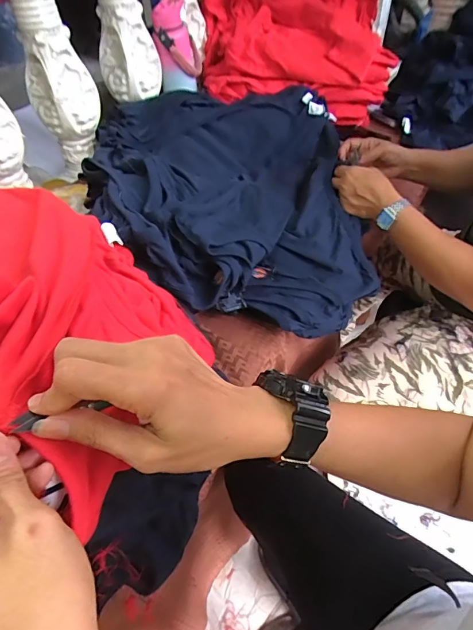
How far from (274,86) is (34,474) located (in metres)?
1.065

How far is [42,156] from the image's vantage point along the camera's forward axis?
1.084 meters

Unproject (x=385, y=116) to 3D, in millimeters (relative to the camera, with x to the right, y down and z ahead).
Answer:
(393, -525, 1058)

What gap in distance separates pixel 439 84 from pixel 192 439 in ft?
3.739

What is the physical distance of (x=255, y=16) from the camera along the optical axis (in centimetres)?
106.9

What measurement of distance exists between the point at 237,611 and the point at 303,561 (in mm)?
485

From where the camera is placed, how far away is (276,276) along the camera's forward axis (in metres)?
0.617

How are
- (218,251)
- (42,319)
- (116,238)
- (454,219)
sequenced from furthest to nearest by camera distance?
(454,219)
(218,251)
(116,238)
(42,319)

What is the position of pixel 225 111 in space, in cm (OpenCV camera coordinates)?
(-2.5, -47.8, 94.2)

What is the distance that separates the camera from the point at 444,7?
1.154 metres

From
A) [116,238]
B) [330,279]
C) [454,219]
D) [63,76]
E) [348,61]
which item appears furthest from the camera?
[454,219]

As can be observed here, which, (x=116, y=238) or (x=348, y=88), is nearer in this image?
(x=116, y=238)

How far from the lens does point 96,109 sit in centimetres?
88.9

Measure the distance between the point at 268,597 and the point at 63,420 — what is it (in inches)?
36.89

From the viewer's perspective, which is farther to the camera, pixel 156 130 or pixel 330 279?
pixel 156 130

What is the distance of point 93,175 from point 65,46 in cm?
36.0

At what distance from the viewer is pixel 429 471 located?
1.007 ft

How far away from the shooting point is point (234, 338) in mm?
619

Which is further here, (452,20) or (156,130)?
(452,20)

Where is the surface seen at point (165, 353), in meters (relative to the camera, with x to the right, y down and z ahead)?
(-0.044, 0.024, 0.248)

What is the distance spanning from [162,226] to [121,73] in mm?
652

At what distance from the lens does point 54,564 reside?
0.579 ft

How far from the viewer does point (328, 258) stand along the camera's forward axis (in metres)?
0.603
